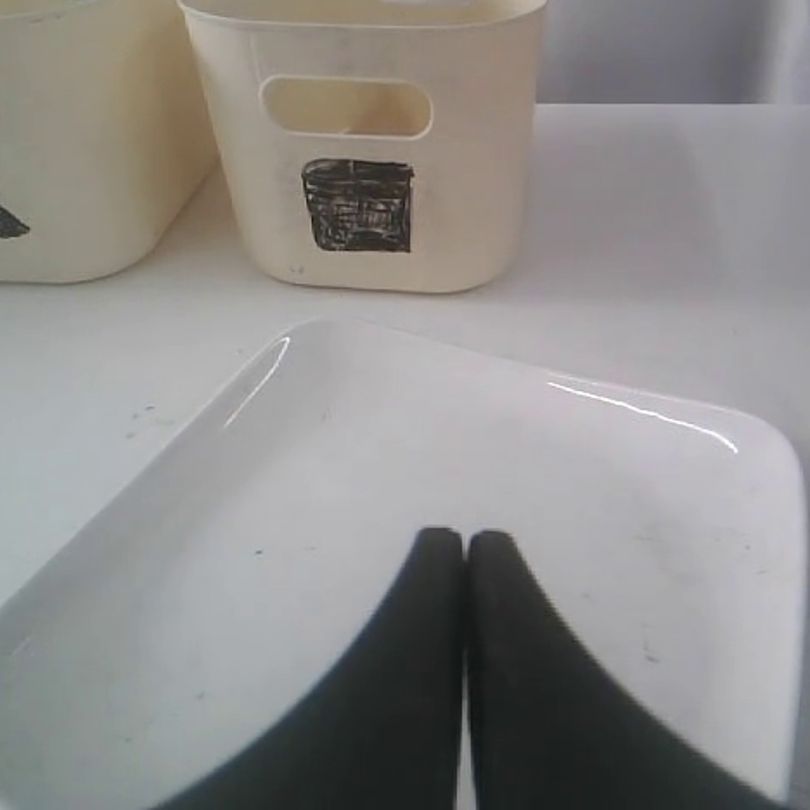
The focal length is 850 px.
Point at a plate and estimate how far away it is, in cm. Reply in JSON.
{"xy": [428, 499], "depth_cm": 34.6}
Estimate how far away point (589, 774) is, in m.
0.061
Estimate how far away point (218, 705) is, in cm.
27.4
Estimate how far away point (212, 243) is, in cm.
52.9
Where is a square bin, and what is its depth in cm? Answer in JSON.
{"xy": [369, 153], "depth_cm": 40.8}
